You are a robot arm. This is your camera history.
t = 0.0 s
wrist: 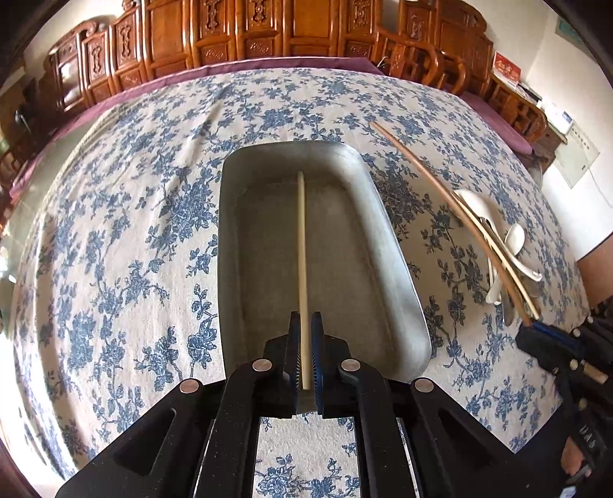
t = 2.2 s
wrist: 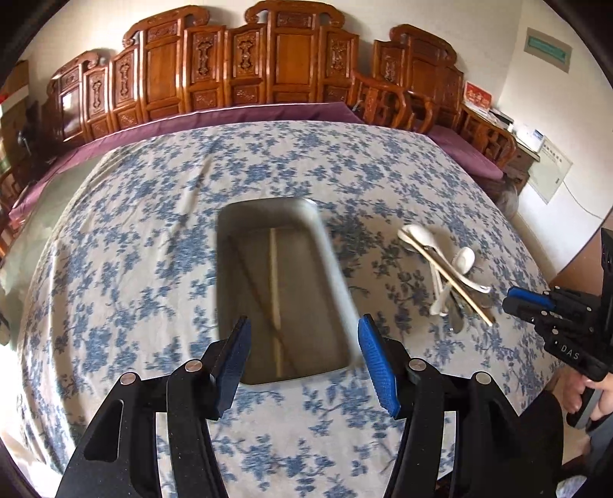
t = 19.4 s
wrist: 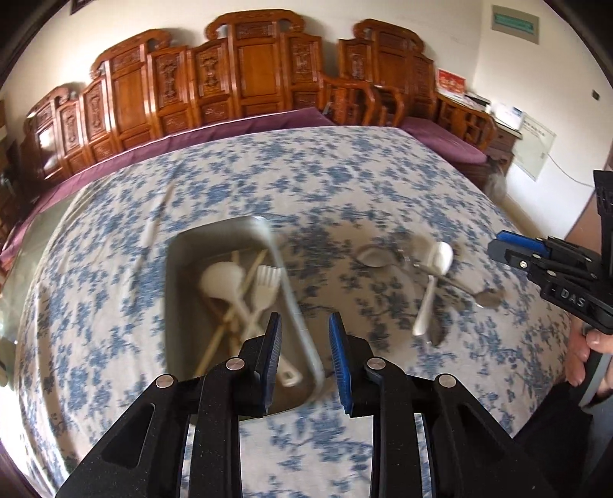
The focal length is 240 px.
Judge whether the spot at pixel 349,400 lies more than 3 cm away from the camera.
yes
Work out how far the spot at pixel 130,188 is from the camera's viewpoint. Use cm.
It's 41.9 cm away.
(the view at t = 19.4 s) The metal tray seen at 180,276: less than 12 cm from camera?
no
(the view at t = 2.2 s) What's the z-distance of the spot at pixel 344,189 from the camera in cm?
Maybe 40.1 cm.
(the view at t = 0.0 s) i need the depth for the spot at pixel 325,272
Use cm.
Somewhere near 20.0 cm.
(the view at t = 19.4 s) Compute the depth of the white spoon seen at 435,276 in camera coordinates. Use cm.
Maybe 28.0 cm.
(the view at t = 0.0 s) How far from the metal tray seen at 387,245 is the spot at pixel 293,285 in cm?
They're about 8.2 cm apart.
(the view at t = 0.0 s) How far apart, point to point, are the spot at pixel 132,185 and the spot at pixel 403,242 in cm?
Close to 33.6 cm.
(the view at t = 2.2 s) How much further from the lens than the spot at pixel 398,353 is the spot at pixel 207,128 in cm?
Around 45.3 cm, I think.
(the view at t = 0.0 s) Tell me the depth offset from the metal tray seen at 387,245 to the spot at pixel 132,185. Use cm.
That's about 6.5 cm.
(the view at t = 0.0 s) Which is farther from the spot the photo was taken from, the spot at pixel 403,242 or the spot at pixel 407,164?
That would be the spot at pixel 407,164.
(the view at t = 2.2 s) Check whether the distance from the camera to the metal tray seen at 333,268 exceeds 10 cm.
yes
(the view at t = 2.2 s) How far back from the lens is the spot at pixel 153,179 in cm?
38.7 cm.
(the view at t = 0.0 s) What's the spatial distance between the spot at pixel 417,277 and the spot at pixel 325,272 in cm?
Looks like 8.9 cm.
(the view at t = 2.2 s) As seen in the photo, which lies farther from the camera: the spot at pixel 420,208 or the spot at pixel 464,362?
The spot at pixel 420,208, I'd say.
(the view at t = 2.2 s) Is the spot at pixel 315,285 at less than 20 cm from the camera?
no
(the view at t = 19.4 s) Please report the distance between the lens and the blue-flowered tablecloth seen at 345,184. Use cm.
I'd say 41.0 cm.
